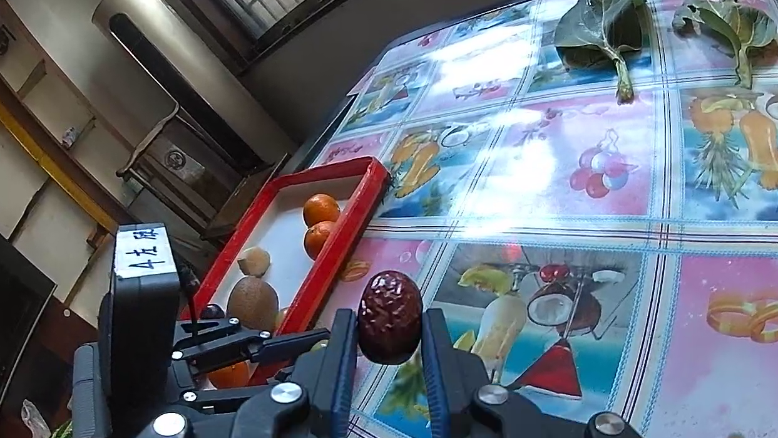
1. Please work out how wide the wrinkled dark red date @ 389,314 is. Give it in cm.
2.0 cm
2. Say how far the red-rimmed white tray @ 273,226 is from the wrinkled dark red date @ 389,314. Give it in cm.
35.3 cm
3. Please report the distance between the lens and the wrinkled dark red date @ 389,314. Give it in cm.
12.0 cm
